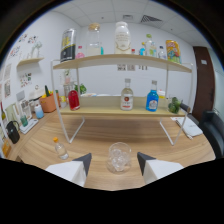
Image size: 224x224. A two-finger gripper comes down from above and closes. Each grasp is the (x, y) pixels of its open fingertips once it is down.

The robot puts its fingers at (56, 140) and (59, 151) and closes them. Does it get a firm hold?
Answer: Yes

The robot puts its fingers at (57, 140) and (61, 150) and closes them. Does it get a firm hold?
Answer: Yes

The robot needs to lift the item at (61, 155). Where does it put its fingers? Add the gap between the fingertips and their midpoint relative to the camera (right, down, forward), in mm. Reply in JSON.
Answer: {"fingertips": [[52, 148], [63, 142]], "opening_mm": 50, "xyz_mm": [-188, 115, 247]}

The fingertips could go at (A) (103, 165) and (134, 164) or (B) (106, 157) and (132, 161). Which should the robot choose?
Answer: B

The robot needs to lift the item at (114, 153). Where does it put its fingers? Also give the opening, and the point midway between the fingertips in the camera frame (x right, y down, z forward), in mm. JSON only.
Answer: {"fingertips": [[104, 157], [134, 158]], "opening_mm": 88, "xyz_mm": [22, 137, 235]}

